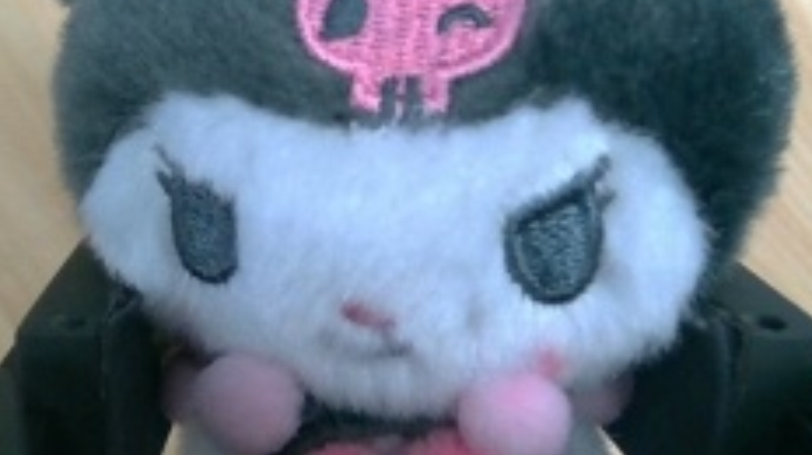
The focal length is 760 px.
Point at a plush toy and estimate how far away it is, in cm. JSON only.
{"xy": [425, 71], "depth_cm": 6.6}
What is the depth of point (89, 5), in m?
0.072
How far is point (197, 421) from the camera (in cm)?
8.0
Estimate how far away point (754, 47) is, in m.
0.066
